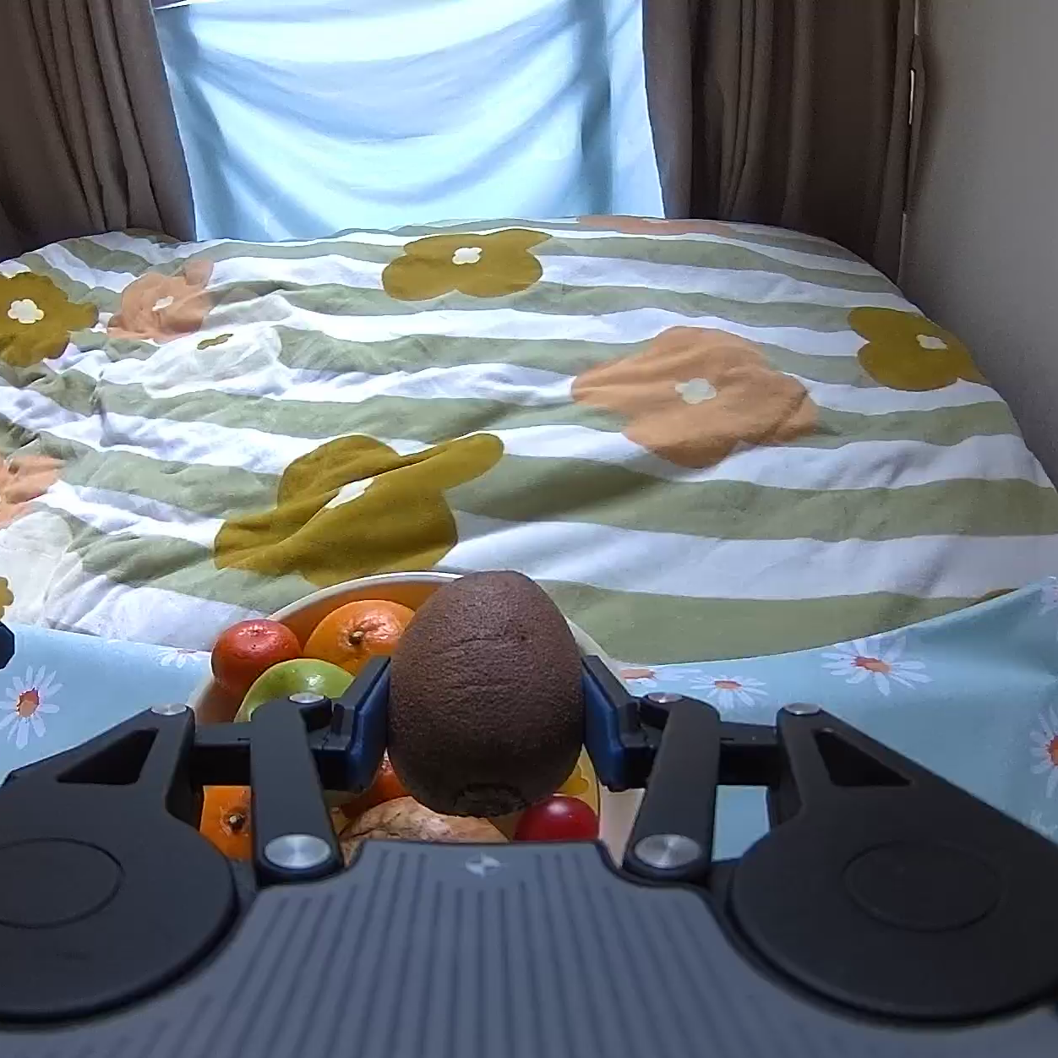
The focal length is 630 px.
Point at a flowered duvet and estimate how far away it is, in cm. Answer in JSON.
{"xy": [714, 433], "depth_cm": 64.0}
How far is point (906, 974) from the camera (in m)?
0.033
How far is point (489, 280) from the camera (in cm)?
91.2
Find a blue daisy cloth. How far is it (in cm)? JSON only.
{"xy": [995, 695], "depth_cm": 23.5}
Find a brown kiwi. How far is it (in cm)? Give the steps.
Position in the image: (483, 703)
Edges: (390, 694), (581, 694)
Size in pixels = 581 - 390 = 191 px
Physical size ≈ 3.8 cm
Depth = focal length * physical size / size in pixels = 630 * 3.8 / 191 = 12.5 cm
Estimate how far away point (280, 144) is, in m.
1.247
